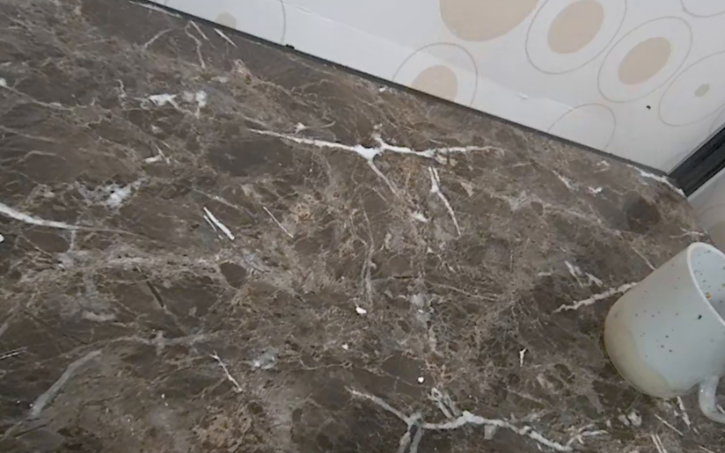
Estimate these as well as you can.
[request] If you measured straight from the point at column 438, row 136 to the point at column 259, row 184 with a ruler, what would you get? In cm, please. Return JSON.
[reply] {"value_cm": 21.2}
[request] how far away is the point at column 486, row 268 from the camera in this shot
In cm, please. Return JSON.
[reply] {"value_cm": 47.7}
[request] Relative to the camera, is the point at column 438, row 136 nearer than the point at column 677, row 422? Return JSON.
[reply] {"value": false}
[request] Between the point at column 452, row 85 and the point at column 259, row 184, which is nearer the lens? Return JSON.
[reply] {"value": "point at column 259, row 184"}
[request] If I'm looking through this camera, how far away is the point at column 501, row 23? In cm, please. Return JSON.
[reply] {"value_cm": 60.6}
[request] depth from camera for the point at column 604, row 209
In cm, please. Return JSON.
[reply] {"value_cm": 63.7}
